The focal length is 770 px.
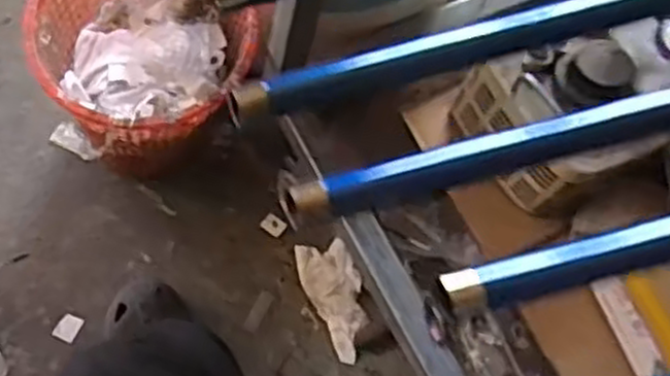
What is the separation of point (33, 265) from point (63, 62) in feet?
0.968

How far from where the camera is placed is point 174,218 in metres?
1.109

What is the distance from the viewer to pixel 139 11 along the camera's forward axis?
1042mm

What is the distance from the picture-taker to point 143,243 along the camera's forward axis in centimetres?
108.7

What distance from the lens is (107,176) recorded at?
110.5 centimetres

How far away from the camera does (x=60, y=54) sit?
1.013 m

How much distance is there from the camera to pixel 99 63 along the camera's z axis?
98.7 cm

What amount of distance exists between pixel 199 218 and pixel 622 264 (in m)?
0.878

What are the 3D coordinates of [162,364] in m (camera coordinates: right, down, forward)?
(-0.114, 0.117, 0.504)

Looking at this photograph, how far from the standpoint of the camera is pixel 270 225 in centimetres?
112.2

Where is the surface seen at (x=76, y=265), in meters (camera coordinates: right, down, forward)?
(-0.368, 0.113, 1.059)

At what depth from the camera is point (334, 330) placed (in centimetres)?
108.4

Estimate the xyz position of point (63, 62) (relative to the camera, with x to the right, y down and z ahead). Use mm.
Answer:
(-377, -176, 1020)

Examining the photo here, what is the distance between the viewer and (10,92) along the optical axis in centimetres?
113.7
